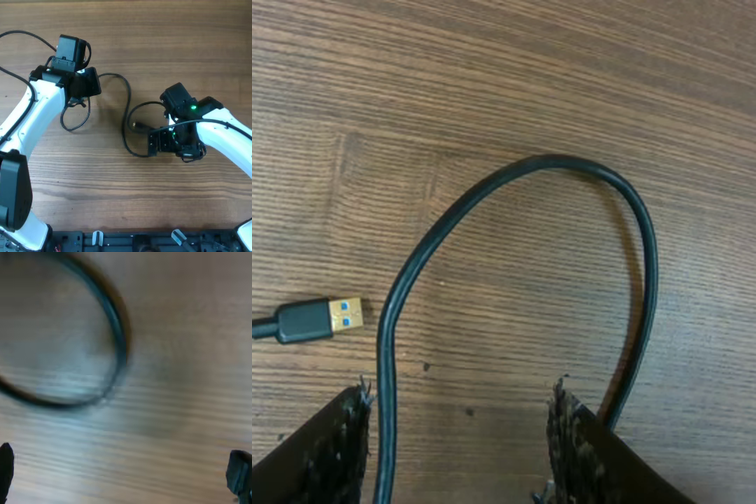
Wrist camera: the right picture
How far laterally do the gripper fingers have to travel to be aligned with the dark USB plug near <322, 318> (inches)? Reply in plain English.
Lining my fingers up with the dark USB plug near <322, 318> takes a sideways move of 2 inches left.
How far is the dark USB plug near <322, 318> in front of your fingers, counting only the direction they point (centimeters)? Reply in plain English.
Ignoring sideways offset, the dark USB plug near <322, 318> is ahead of the fingertips along the gripper's axis by 7 centimeters.
